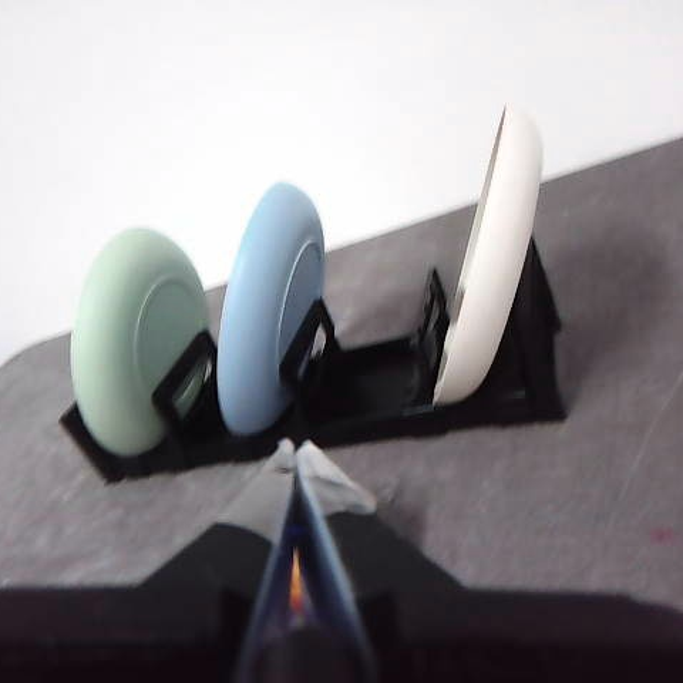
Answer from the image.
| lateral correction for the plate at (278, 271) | left |
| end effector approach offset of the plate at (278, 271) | 28.9 centimetres |
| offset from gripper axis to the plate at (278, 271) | 1.2 centimetres left and 3.7 centimetres down |
